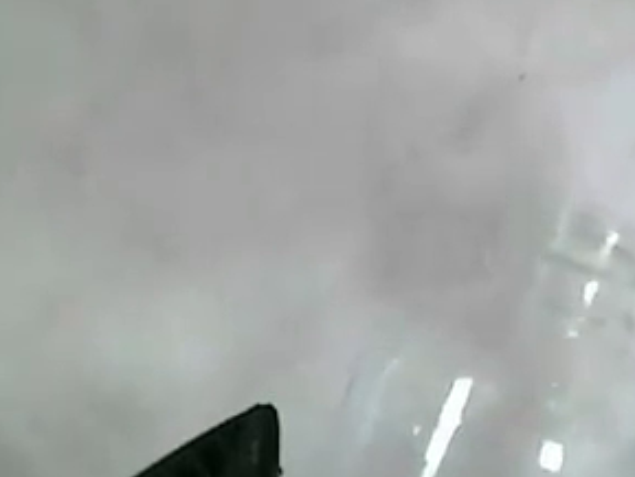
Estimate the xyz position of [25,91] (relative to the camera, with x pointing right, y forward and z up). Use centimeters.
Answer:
(-4.3, 15.1, 2.1)

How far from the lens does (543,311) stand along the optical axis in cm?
14.6

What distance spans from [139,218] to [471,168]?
1.98 inches

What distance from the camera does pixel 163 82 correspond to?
0.486ft

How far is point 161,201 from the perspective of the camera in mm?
151

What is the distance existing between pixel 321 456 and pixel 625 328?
5.1 centimetres

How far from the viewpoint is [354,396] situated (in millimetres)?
152

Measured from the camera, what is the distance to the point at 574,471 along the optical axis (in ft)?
0.489

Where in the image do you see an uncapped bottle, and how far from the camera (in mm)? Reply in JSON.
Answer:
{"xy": [583, 306], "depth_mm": 145}

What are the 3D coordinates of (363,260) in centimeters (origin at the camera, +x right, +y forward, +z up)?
(0.7, 14.8, -0.3)

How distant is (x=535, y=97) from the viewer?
0.464 ft

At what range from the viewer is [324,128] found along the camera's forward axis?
0.146 meters

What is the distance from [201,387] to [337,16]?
0.196ft

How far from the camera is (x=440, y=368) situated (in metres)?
0.149

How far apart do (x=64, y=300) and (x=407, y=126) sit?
59 millimetres
